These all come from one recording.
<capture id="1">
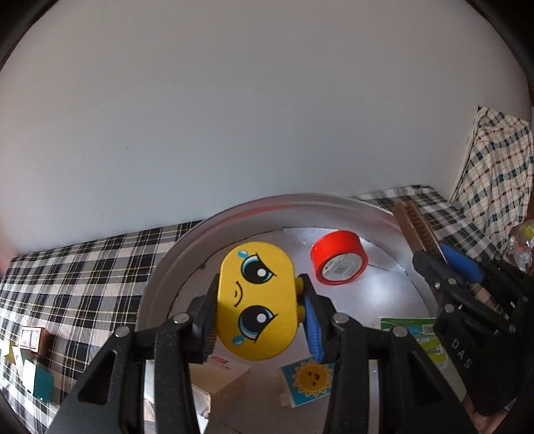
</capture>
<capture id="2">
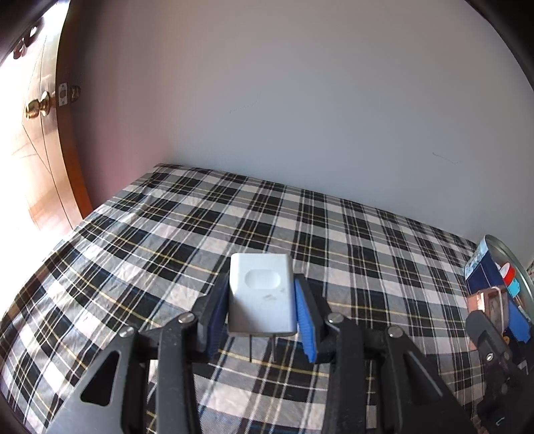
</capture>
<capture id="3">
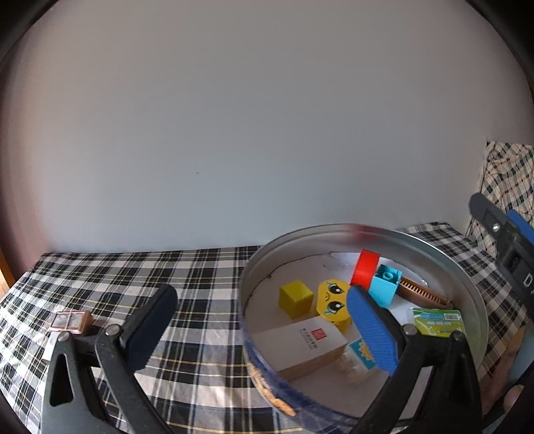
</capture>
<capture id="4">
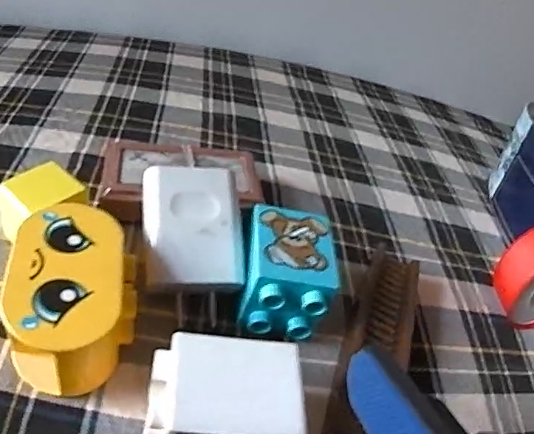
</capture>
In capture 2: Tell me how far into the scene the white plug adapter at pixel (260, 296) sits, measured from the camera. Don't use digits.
Ten centimetres
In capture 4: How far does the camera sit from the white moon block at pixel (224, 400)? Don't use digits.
Twelve centimetres
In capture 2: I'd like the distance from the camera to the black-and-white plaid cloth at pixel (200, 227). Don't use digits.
Twenty-four centimetres
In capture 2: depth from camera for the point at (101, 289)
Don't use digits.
Fifteen centimetres
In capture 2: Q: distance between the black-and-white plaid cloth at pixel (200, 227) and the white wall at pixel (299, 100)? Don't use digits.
Twenty-four centimetres
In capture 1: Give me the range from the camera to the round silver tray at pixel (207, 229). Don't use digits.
Nineteen centimetres
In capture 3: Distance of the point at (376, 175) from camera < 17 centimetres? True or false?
False
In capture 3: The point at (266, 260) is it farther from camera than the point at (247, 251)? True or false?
False
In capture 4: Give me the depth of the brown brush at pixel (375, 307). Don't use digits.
Eighteen centimetres
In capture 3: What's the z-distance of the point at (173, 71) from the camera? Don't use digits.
Twenty-four centimetres
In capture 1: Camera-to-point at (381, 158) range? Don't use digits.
Thirty-two centimetres
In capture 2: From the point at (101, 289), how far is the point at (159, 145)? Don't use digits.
Thirty-three centimetres
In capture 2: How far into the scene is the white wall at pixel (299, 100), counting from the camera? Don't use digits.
Twenty-seven centimetres
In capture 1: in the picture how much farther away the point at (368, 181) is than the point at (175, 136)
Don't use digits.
Eleven centimetres
